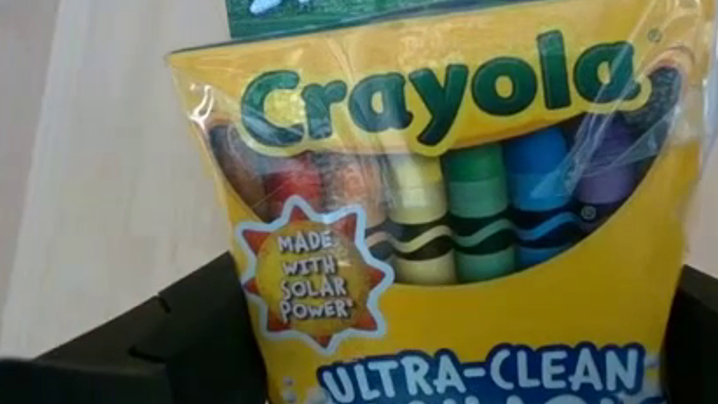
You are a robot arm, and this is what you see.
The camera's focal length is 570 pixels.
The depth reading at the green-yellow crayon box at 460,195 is 6.8 centimetres.
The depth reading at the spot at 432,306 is 7.1 centimetres.
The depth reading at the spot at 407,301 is 7.1 centimetres.
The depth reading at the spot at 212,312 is 7.4 centimetres.
